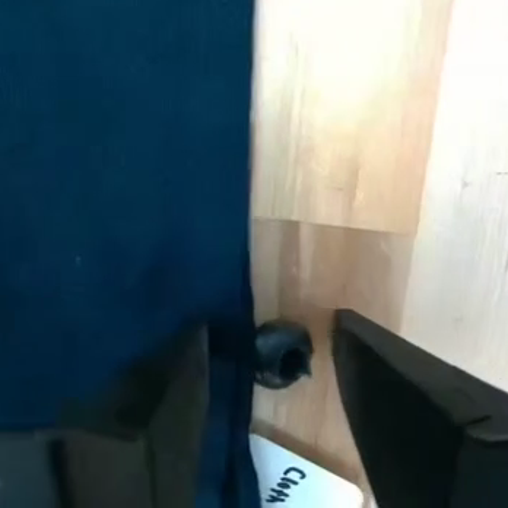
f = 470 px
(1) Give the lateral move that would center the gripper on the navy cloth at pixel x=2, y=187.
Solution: 0.059 m to the left
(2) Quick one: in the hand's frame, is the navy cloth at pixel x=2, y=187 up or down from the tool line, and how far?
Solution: 0.033 m up
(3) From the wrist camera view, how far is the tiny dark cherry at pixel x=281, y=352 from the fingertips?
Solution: ~0.007 m
